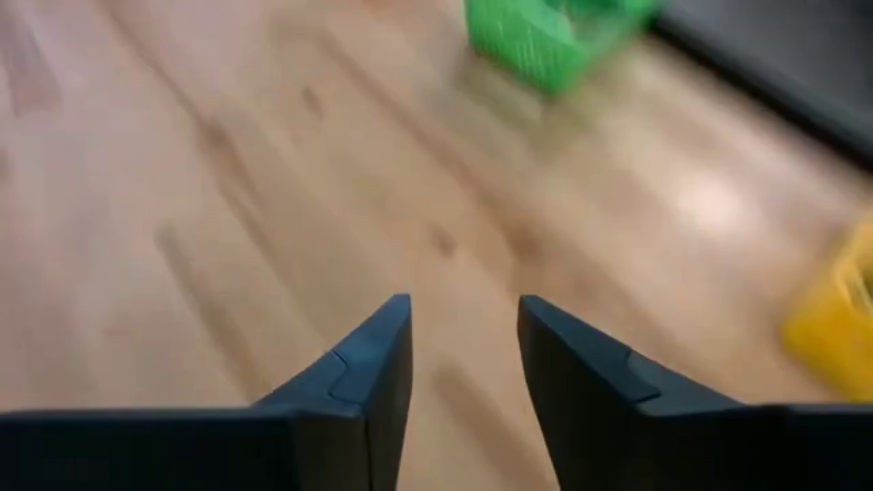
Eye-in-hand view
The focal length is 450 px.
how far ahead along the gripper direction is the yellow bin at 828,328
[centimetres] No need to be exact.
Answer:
9
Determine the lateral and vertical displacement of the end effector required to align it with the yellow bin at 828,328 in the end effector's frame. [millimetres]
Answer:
right: 177, down: 56
